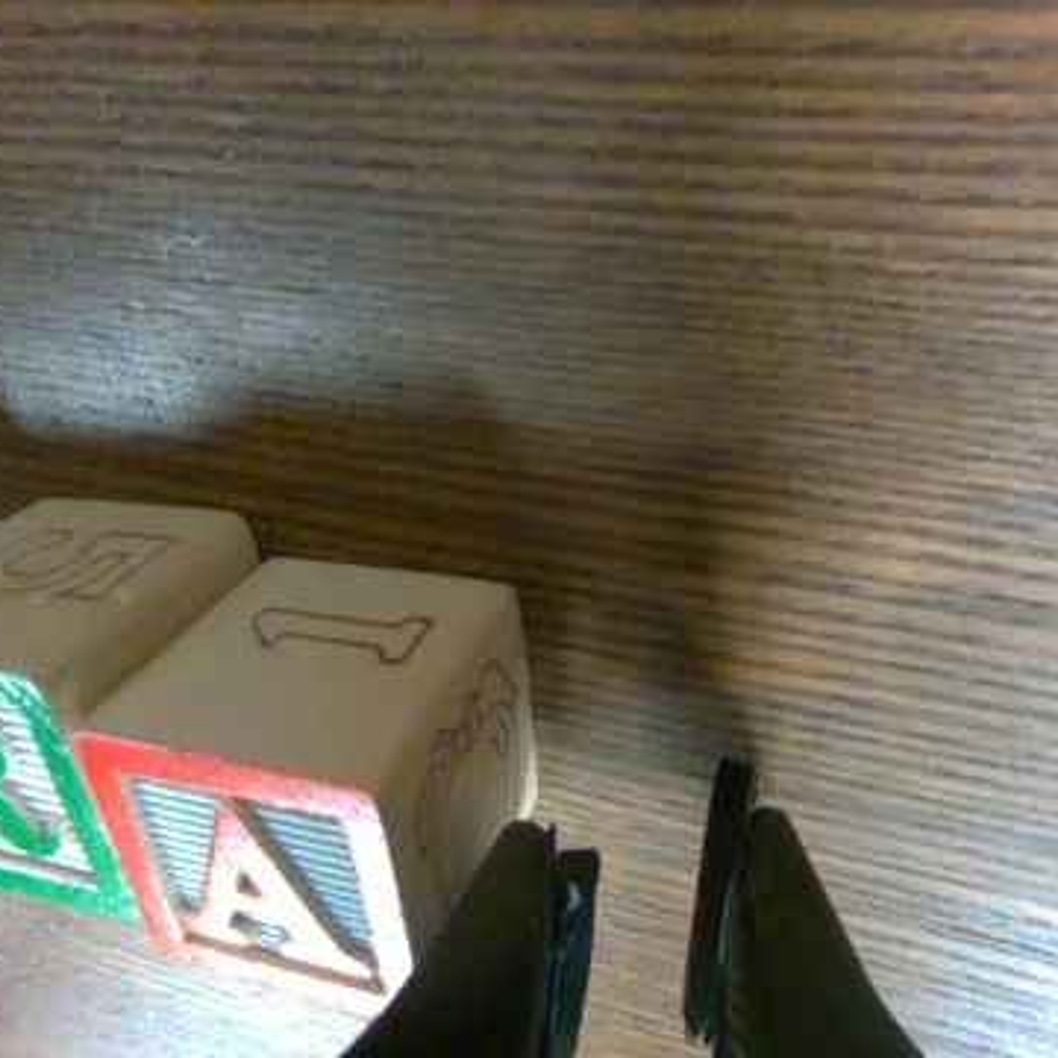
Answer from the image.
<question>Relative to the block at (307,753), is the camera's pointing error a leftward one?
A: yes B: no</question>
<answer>B</answer>
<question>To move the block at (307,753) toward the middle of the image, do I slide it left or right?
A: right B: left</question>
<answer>A</answer>
